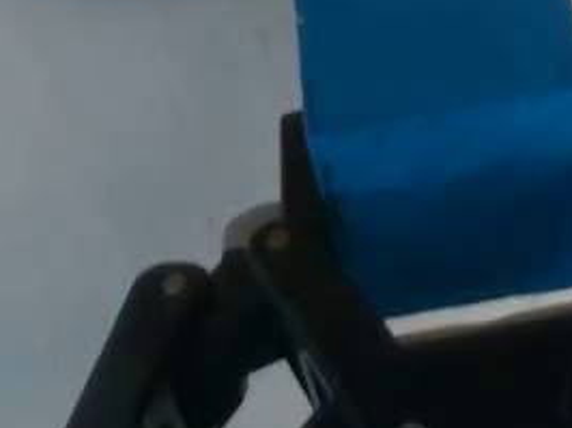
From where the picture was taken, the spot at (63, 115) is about 398 mm away.
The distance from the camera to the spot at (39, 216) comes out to 421 mm.
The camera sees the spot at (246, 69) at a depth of 391 mm.
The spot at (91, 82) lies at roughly 391 mm from the camera.
